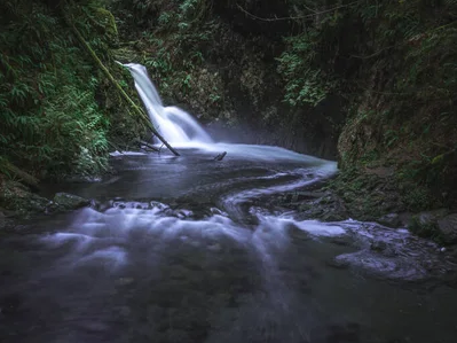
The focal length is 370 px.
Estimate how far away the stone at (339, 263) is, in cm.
411.3
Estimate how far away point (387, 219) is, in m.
5.039
